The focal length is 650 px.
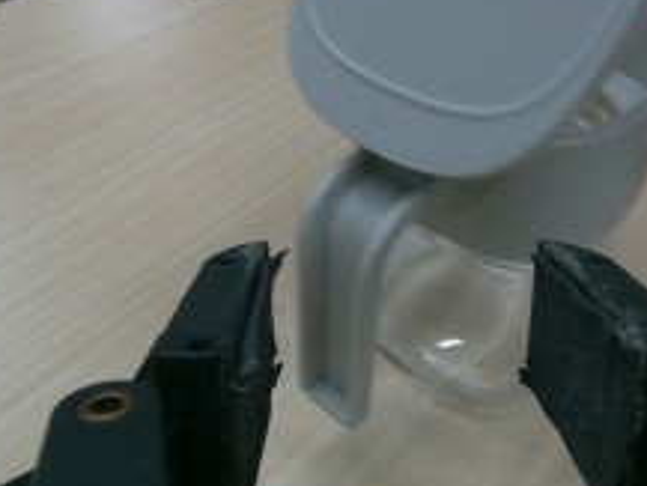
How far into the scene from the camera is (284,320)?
23.3 centimetres

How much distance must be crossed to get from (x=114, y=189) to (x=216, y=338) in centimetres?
23.2

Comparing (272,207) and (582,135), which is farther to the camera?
(272,207)

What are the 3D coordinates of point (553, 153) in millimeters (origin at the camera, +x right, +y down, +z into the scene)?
(48, -19, 134)

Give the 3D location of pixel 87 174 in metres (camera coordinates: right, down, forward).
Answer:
(-0.108, -0.031, 0.301)

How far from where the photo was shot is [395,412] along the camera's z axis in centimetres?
20.3

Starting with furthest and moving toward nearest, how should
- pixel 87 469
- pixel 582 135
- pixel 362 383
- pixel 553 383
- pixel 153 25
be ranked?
pixel 153 25, pixel 362 383, pixel 582 135, pixel 553 383, pixel 87 469

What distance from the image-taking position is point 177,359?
0.243 ft

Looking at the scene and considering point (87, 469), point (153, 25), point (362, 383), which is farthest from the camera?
point (153, 25)

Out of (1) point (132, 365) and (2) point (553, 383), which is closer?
(2) point (553, 383)

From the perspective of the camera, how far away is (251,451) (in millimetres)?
84

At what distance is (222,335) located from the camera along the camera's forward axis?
7.8cm

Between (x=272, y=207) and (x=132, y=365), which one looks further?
(x=272, y=207)

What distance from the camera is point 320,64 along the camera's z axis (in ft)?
0.464

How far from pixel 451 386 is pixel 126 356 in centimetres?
11.0

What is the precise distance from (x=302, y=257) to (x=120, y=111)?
0.732 ft

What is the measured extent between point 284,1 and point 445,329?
0.294 metres

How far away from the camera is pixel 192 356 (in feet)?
0.242

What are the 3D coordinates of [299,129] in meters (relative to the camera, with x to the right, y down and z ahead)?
(-0.011, -0.056, 0.321)

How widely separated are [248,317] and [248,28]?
353mm

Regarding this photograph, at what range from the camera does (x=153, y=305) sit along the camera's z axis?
241 mm

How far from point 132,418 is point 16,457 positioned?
0.156 metres

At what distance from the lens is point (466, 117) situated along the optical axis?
0.121 metres
